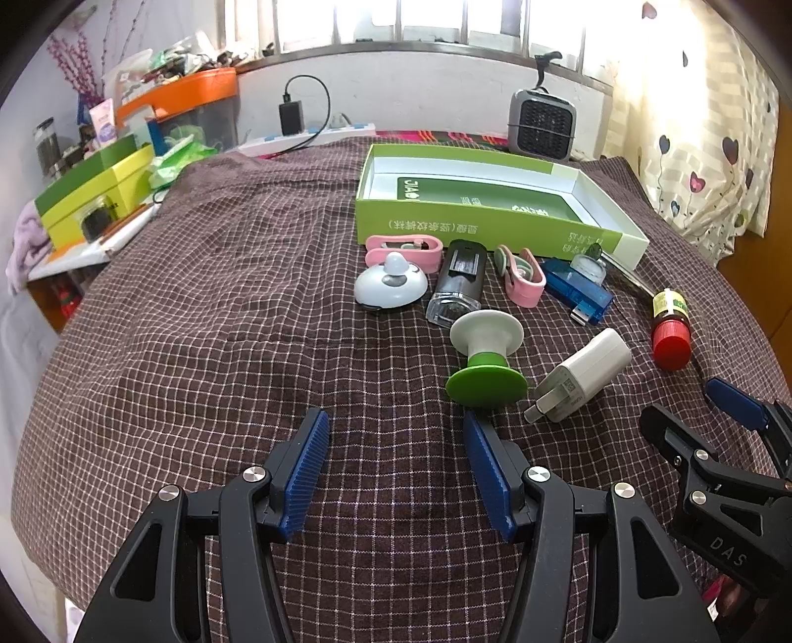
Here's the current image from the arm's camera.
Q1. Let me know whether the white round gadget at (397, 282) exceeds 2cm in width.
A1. yes

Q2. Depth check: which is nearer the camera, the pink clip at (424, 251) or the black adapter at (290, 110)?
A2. pink clip

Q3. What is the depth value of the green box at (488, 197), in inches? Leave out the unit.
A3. 10.3

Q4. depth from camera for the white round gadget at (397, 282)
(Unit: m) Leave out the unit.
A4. 0.152

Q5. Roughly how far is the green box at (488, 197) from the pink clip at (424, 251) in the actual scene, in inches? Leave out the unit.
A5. 5.4

